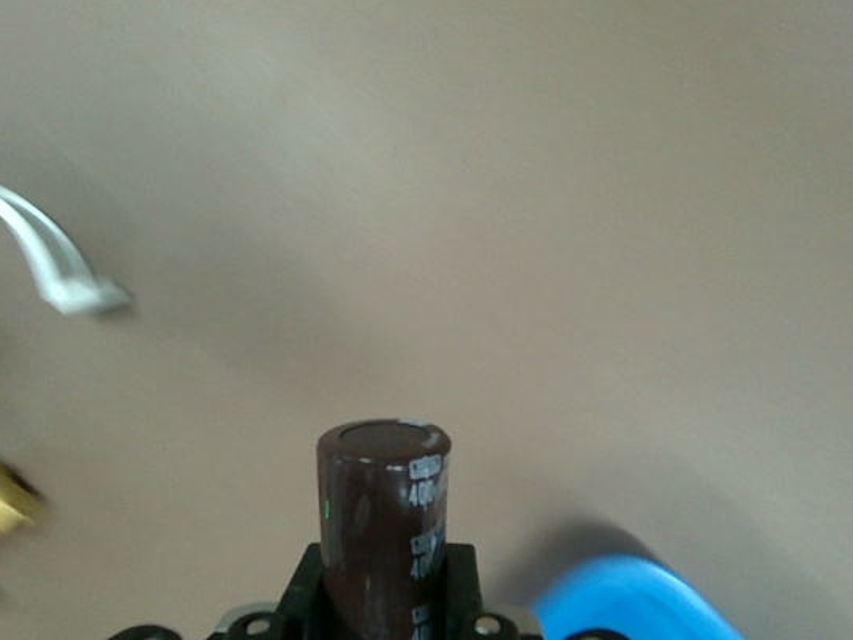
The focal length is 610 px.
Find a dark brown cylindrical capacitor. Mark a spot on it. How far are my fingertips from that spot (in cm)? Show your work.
Where the fingertips would meet: at (388, 600), depth ≈ 16.4 cm
Dark brown cylindrical capacitor: at (381, 528), depth ≈ 12.7 cm
Forward = object depth - fingertip depth = 12.7 - 16.4 = -3.7 cm
Right of the fingertips ≈ 0.1 cm
Down from the fingertips ≈ -2.9 cm
Straight-line distance = √(forward² + right² + down²) = √((-3.7)² + 0.1² + (-2.9)²) = 4.7 cm
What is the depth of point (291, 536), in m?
0.327
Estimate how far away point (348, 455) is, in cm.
12.8
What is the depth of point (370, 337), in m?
0.315
